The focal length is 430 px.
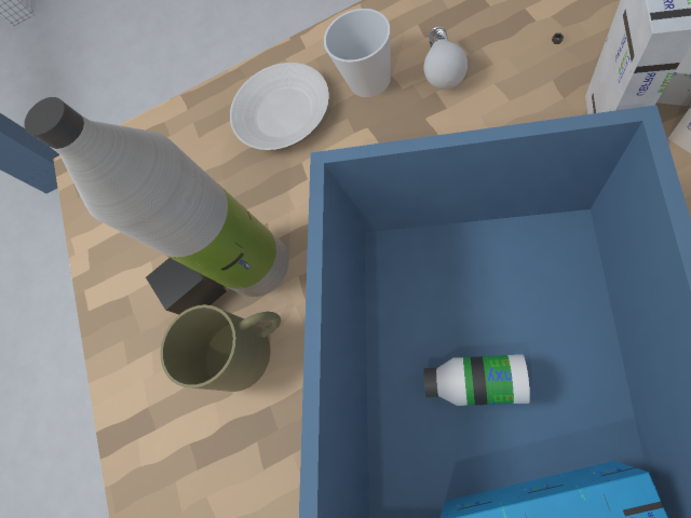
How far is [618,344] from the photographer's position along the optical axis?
43.3 cm

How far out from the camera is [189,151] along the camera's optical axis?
683 millimetres

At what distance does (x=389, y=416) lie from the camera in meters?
0.474

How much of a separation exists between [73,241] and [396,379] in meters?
0.528

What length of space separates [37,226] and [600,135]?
1.807 metres

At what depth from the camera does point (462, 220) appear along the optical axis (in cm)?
51.9

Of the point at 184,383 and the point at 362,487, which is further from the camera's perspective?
the point at 184,383

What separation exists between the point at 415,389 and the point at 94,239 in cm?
51.9

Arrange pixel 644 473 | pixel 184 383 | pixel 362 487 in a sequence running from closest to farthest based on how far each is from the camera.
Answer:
1. pixel 644 473
2. pixel 362 487
3. pixel 184 383

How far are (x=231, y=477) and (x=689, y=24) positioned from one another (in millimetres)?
626

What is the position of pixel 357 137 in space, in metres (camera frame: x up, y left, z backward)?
(0.172, -0.019, -0.611)

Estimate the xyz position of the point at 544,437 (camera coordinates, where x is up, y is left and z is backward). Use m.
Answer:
(-0.182, -0.203, -0.425)

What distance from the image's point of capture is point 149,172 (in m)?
0.347

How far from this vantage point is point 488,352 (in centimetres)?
46.6

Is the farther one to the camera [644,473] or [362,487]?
[362,487]

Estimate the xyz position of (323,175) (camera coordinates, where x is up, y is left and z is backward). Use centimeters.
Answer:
(7.7, 1.9, -40.0)

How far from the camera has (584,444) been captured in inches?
16.27

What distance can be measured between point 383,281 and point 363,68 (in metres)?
0.279

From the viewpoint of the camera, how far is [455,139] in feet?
1.234

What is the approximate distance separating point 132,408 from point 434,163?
474 millimetres

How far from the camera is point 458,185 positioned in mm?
438

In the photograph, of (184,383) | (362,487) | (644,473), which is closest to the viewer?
(644,473)
